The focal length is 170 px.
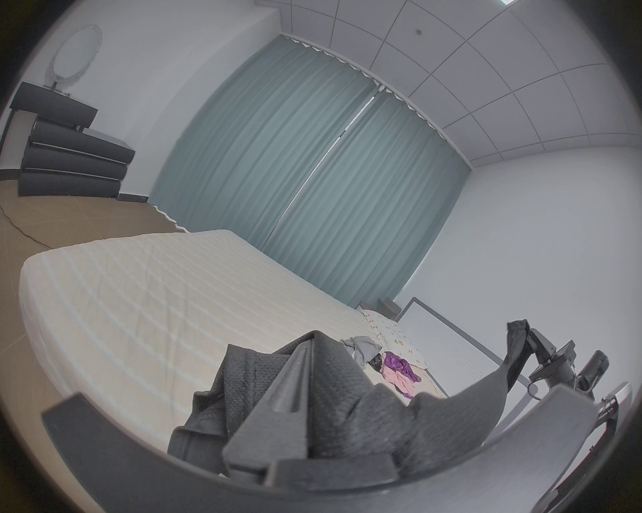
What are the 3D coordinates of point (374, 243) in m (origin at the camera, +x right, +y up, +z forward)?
(0.613, 0.154, 1.919)

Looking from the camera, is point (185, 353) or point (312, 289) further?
point (312, 289)

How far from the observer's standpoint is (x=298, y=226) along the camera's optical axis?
1800 mm

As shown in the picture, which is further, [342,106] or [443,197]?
[443,197]

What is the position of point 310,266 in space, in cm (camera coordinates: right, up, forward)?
(-11.2, -10.8, 189.7)

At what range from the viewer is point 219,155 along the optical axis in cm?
155.4

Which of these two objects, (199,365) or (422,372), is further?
(422,372)

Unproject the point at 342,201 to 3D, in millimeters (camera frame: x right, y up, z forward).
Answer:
(233, 590, 1793)

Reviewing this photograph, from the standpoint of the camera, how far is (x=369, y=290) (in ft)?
6.680

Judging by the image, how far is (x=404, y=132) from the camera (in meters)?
1.693

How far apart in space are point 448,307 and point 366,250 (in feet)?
3.367

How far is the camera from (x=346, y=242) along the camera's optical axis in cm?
188.5

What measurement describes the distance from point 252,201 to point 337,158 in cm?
100.7

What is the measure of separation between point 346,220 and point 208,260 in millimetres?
1408

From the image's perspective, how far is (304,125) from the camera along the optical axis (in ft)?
5.199

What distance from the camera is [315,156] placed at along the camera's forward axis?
5.476ft

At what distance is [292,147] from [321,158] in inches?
12.77

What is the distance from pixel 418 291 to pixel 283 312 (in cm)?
162.2

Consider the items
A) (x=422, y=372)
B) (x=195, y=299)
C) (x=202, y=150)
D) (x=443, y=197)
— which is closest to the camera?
(x=195, y=299)

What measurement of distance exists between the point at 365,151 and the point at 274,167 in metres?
1.006

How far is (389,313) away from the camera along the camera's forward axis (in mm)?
1880

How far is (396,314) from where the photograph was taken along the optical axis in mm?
1818

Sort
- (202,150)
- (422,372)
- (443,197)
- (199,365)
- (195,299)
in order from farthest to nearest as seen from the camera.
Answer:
(443,197) → (202,150) → (422,372) → (195,299) → (199,365)
